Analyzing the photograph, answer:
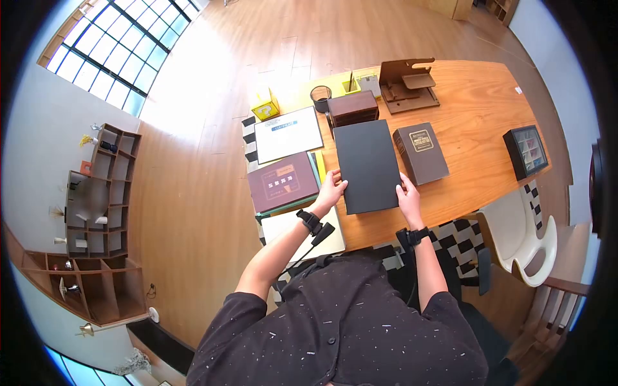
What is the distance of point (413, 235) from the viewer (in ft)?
1.388

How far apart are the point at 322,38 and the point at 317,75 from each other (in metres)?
0.582

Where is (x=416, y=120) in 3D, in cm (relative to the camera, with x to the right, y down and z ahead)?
(48.6, -29.2, 71.0)

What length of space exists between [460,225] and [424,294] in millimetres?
1301

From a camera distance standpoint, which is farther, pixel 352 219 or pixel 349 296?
pixel 352 219

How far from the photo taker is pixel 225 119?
183.0 cm

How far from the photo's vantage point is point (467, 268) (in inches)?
43.70

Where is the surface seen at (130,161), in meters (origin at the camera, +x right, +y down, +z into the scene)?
(-2.629, -0.415, 2.132)

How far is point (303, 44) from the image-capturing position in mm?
1787

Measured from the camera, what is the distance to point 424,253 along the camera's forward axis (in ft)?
1.266

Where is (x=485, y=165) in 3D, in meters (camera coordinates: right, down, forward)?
(0.800, -0.101, 0.586)

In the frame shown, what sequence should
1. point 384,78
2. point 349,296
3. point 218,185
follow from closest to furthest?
point 349,296, point 384,78, point 218,185

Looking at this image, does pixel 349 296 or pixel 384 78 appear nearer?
pixel 349 296

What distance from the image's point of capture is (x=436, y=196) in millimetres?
641

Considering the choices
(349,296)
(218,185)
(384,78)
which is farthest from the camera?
(218,185)

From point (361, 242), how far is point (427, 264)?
355 millimetres

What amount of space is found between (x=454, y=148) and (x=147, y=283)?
308.9 centimetres

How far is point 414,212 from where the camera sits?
438 millimetres

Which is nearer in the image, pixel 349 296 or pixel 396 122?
pixel 349 296

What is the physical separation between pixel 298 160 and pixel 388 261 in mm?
1038

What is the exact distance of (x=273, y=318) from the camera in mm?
273

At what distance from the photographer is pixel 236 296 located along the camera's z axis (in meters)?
0.316

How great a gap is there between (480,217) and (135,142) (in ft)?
13.311
